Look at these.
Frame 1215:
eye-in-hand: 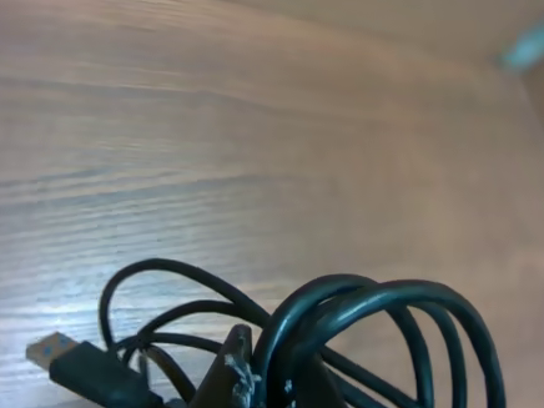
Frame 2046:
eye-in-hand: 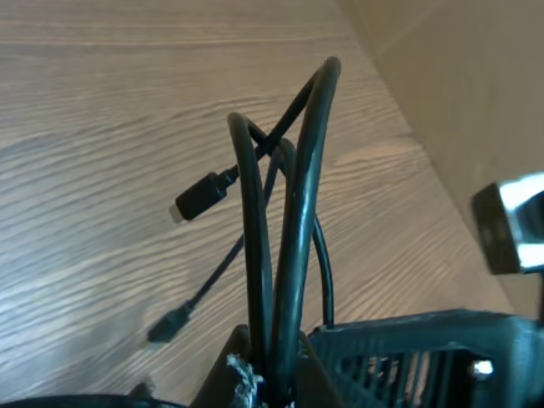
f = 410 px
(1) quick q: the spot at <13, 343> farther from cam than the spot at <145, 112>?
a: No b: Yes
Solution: a
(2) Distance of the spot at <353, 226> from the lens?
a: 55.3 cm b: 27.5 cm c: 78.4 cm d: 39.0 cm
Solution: a
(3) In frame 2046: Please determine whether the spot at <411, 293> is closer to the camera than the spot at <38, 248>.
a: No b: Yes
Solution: a
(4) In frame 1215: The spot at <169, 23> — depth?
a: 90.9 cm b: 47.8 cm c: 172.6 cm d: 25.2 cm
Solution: b
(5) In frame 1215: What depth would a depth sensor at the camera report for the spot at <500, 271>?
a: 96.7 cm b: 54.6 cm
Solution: b
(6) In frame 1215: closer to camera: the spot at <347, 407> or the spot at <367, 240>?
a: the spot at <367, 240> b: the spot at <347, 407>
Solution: b
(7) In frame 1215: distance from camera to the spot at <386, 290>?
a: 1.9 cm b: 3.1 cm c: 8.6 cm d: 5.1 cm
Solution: c
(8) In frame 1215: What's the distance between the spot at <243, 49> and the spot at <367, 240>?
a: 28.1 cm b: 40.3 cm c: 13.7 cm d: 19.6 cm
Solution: a
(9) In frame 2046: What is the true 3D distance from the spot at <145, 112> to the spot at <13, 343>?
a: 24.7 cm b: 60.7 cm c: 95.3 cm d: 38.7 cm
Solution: a
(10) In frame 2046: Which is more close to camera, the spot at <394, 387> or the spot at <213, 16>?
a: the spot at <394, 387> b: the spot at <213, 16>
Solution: a
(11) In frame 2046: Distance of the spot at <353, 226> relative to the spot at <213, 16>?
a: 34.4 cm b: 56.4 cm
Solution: a
